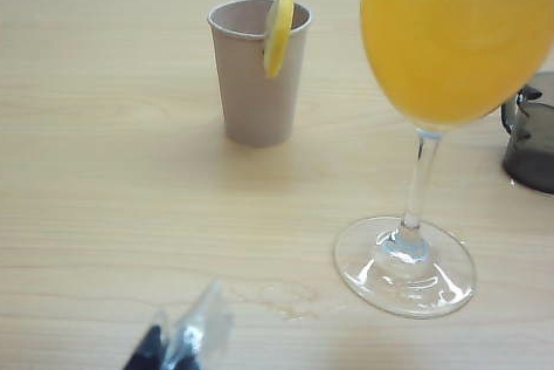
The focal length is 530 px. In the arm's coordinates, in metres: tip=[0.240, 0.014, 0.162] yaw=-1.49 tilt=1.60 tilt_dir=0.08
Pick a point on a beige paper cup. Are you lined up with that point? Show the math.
Beige paper cup: pixel (257, 75)
Where the gripper would land if it went straight down: below the image
Gap right in the image ≈ 0.030 m
Gap up in the image ≈ 0.265 m
Image right, in the arm's axes = (cos(yaw), sin(yaw)) = (cos(-1.49), sin(-1.49)) = (0.081, -0.997)
Image up, in the arm's axes = (-sin(yaw), cos(yaw)) = (0.997, 0.081)
Move = gap right × image right + gap up × image up = 0.030 × (0.081, -0.997) + 0.265 × (0.997, 0.081) = (0.267, -0.008) m
Target = tip + move = (0.240, 0.014) + (0.267, -0.008) = (0.507, 0.006) m
Distance to move = √(0.267² + (-0.008)²) = 0.267 m
Lined up (within 0.02 m)? 0.267 ≥ 0.02, so no
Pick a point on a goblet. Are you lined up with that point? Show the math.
Goblet: pixel (454, 87)
Where the gripper would land if it went straight down: below the image
Gap right in the image ≈ 0.097 m
Gap up in the image ≈ 0.121 m
Image right, in the arm's axes = (cos(yaw), sin(yaw)) = (cos(-1.49), sin(-1.49)) = (0.081, -0.997)
Image up, in the arm's axes = (-sin(yaw), cos(yaw)) = (0.997, 0.081)
Move = gap right × image right + gap up × image up = 0.097 × (0.081, -0.997) + 0.121 × (0.997, 0.081) = (0.128, -0.087) m
Target = tip + move = (0.240, 0.014) + (0.128, -0.087) = (0.368, -0.073) m
Distance to move = √(0.128² + (-0.087)²) = 0.155 m
Lined up (within 0.02 m)? 0.155 ≥ 0.02, so no
